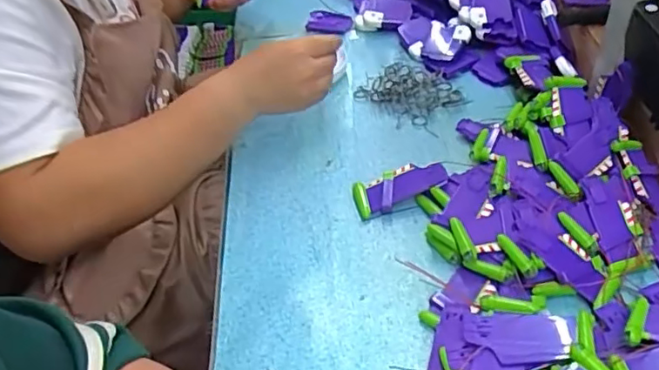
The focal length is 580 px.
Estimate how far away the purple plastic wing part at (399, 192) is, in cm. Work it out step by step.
Edge pixels: (355, 204), (447, 171)
True span ≈ 9.5 cm
Span in the image = sqrt((447 - 355)^2 + (204 - 171)^2) = 98 px
Distance from the camera = focal length * true span / span in the image = 580 * 9.5 / 98 = 56.2 cm
